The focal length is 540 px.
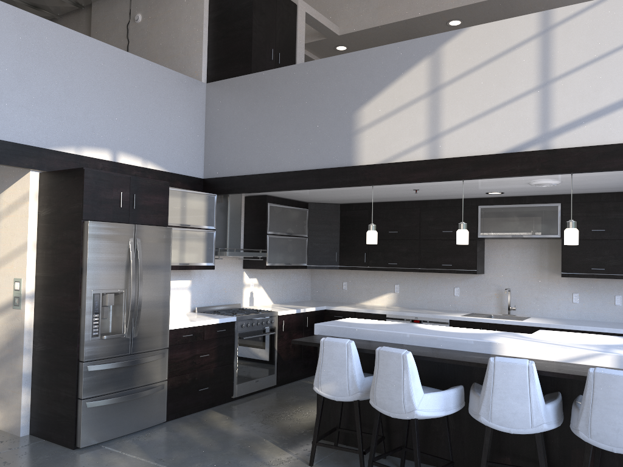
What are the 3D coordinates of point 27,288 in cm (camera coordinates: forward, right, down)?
(447, -235, 39)

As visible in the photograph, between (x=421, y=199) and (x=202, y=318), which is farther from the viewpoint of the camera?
(x=421, y=199)

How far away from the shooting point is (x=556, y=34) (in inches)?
164

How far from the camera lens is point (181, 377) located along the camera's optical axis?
16.4 ft

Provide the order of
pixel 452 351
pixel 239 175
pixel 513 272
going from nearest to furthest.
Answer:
pixel 452 351
pixel 239 175
pixel 513 272

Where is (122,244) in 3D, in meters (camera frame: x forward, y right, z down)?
(4.42, -1.55, 0.02)

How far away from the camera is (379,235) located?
7.13 meters

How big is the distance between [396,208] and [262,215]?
1757mm

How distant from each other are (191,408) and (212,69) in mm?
3737

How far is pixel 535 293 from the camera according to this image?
20.9 feet

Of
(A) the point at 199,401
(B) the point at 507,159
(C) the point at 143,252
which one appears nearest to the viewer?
(B) the point at 507,159

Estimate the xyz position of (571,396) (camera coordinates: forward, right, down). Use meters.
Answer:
(3.50, 1.69, 1.01)

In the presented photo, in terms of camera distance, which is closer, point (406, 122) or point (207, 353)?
point (406, 122)

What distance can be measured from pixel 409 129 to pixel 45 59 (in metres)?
3.18

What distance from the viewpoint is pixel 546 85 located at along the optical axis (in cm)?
420

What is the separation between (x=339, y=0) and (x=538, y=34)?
3.93 metres

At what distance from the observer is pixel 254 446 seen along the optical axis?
4.33 metres

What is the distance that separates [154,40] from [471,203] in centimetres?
436

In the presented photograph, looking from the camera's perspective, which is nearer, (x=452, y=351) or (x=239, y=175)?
(x=452, y=351)

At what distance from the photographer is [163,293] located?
15.7 ft

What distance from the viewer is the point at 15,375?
4487 millimetres

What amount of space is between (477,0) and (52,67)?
4775 millimetres

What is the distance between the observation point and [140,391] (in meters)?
4.58
